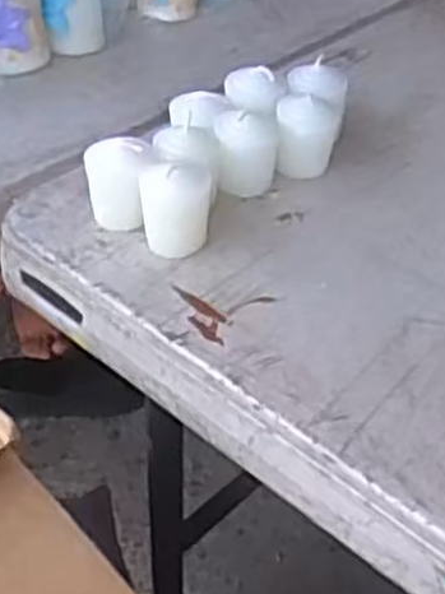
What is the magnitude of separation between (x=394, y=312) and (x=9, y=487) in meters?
0.209

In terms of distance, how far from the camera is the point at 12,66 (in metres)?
0.667

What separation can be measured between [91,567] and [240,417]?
0.095 meters

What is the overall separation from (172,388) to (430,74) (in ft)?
1.180

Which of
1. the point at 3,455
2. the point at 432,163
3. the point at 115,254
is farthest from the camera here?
the point at 432,163

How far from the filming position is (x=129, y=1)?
0.737m

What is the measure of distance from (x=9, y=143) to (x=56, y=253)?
0.125 m

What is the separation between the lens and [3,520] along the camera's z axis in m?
0.435

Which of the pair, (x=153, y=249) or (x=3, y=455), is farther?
(x=153, y=249)

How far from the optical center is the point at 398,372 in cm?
44.4

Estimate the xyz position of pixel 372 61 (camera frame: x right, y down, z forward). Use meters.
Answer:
(0.117, -0.183, 0.707)

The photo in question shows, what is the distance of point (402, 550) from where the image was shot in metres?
0.394

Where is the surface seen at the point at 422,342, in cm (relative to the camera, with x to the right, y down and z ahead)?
(10.0, 2.3, 46.0)

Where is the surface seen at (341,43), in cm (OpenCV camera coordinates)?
(9.6, -20.5, 73.9)

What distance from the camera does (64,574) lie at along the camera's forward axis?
41.3 centimetres

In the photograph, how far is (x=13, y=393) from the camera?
137.2 centimetres

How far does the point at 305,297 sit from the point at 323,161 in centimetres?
11.9

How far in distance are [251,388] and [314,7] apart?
0.474 m

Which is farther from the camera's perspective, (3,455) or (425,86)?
(425,86)

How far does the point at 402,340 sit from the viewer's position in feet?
1.511

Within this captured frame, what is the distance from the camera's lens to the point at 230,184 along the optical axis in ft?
1.807

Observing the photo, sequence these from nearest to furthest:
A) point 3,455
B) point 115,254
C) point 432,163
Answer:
point 3,455, point 115,254, point 432,163

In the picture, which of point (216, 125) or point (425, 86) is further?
point (425, 86)
